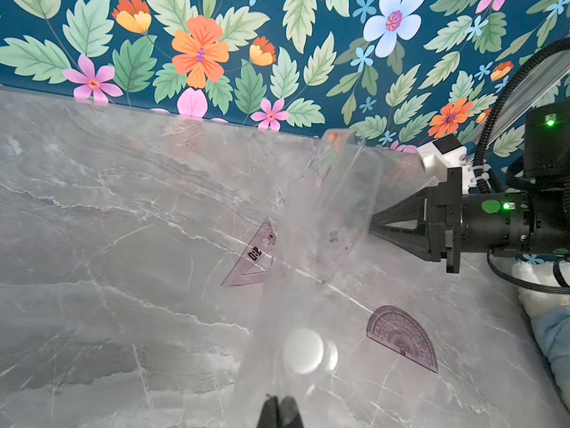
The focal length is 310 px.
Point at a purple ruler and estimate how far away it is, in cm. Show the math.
Location: (393, 328)
Endpoints: (370, 315), (434, 350)
Span in pixels = √((434 - 370)² + (350 - 315)²) = 73 px
Real span ≈ 9.3 cm
Depth = focal length · real span / span in pixels = 310 · 9.3 / 73 = 39.5 cm
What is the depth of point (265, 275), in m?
0.348
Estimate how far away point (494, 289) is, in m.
0.503
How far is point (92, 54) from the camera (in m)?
0.366
